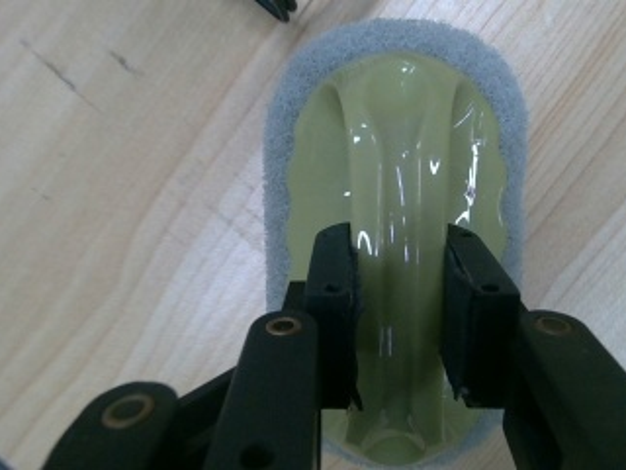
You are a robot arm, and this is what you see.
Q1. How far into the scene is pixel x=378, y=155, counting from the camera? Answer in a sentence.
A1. The range from the camera to pixel x=378, y=155 is 9.0cm.

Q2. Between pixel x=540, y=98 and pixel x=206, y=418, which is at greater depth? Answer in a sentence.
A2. From the camera's viewpoint, the farther of pixel x=540, y=98 and pixel x=206, y=418 is pixel x=540, y=98.

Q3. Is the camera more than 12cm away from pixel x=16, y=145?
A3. Yep

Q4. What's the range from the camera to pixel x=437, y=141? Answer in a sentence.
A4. The depth at pixel x=437, y=141 is 8.8cm.

